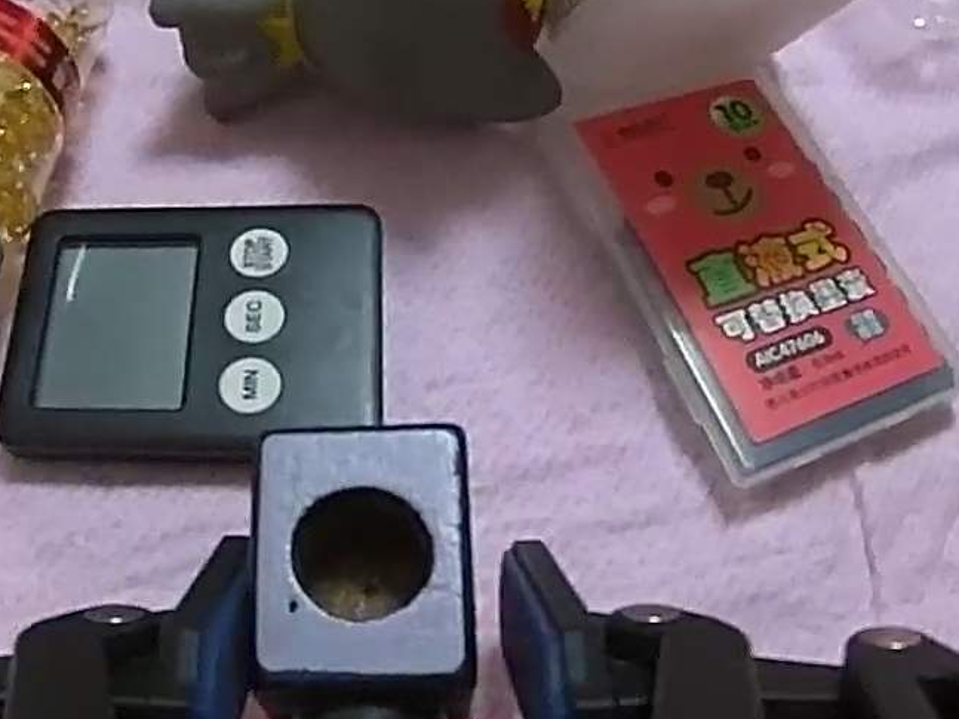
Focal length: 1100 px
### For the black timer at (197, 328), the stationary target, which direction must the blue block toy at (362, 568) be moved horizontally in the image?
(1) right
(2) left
2

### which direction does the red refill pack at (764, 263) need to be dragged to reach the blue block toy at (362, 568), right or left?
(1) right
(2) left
2

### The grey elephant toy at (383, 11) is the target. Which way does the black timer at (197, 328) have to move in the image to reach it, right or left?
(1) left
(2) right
2

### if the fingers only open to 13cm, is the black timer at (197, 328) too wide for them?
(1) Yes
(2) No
2

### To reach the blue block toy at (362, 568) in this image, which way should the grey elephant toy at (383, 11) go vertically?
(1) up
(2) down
2

